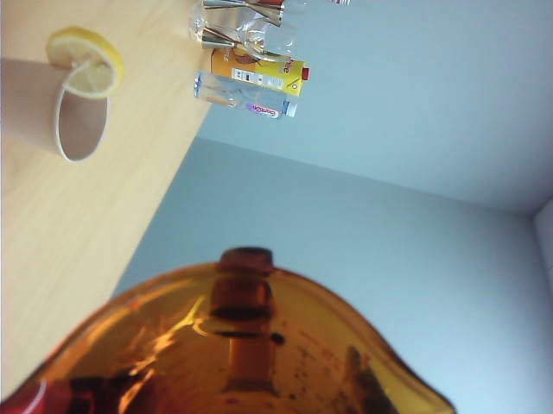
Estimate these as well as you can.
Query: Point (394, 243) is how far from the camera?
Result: 243.1 cm
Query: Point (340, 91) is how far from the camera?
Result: 227.2 cm
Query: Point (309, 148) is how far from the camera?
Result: 264.0 cm
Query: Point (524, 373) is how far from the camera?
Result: 203.3 cm
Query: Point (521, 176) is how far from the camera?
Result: 249.8 cm
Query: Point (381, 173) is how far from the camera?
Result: 269.3 cm
